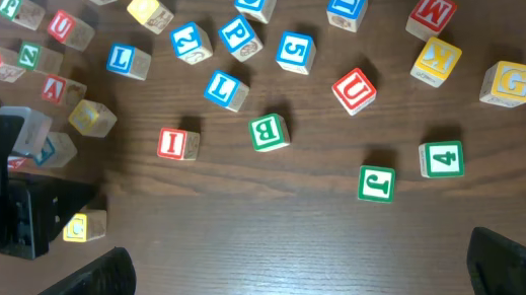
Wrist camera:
Query: Would the tool's pointing direction hit within 5 cm of the blue-lettered cube at pixel x=348, y=4?
Result: no
Query: With a tolerance of 4 cm, is the gripper pointed at the red-lettered cube at pixel x=355, y=91?
Result: no
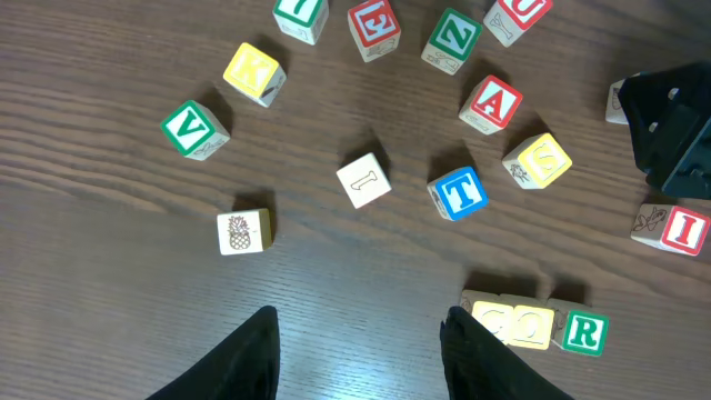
Query: With a tolerance of 5 cm, is the gripper pointed at the red-lettered cube at pixel x=494, y=100?
Result: no
